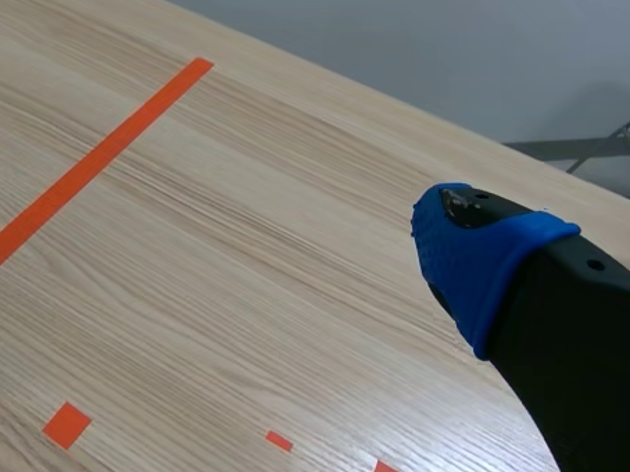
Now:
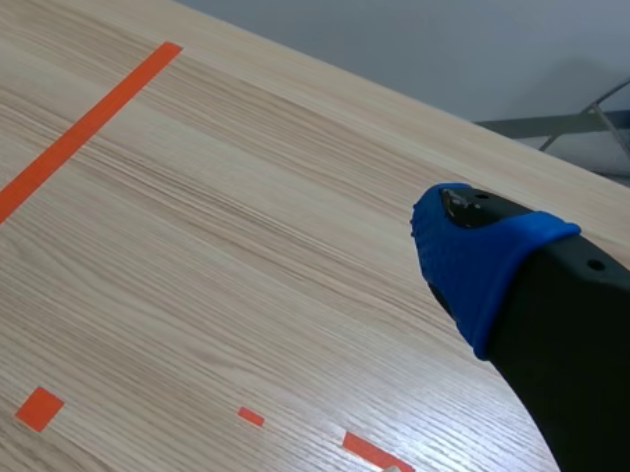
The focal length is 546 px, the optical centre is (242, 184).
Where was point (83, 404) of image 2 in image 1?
[110, 422]
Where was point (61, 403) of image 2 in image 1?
[89, 420]
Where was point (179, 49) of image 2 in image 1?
[210, 65]
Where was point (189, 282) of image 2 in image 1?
[219, 301]
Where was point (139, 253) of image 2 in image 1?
[169, 270]
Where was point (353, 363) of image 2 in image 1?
[384, 389]
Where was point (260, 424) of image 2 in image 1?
[288, 449]
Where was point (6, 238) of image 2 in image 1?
[37, 250]
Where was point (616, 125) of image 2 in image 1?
out of view
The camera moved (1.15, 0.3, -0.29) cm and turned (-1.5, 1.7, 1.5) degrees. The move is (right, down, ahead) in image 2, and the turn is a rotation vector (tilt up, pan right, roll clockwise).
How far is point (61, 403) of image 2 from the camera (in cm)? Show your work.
In image 1: (89, 420)
Lens distortion: small
Without the rotation = (89, 420) rotated by (1.5, -1.7, -1.5) degrees = (79, 409)
Shift in x = 79 - 61 = 18 px
Pixels from centre = 79 - 242 = -163 px
Depth = (focal length * move right - pixels from centre * move ahead) / shift = (546 * 1.15 - (-163) * (-0.29)) / 18 = (627.9 - 47.27) / 18 = 580.63 / 18 = 32.3 cm
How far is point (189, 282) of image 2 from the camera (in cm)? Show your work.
In image 1: (219, 301)
Lens distortion: small
Without the rotation = (219, 301) rotated by (1.5, -1.7, -1.5) degrees = (206, 287)
Shift in x = 206 - 189 = 17 px
Pixels from centre = 206 - 242 = -36 px
Depth = (focal length * move right - pixels from centre * move ahead) / shift = (546 * 1.15 - (-36) * (-0.29)) / 17 = (627.9 - 10.44) / 17 = 617.46 / 17 = 36.3 cm
